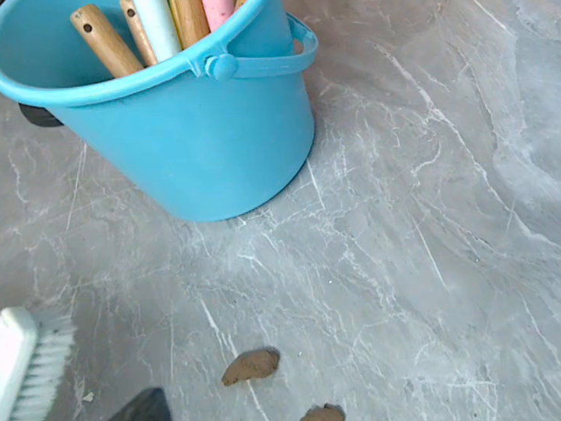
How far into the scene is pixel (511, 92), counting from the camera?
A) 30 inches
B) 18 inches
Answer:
B
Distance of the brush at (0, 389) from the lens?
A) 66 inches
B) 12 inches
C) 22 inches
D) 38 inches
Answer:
B
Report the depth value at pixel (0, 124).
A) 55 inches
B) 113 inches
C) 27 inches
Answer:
C
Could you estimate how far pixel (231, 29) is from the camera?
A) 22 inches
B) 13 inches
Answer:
B
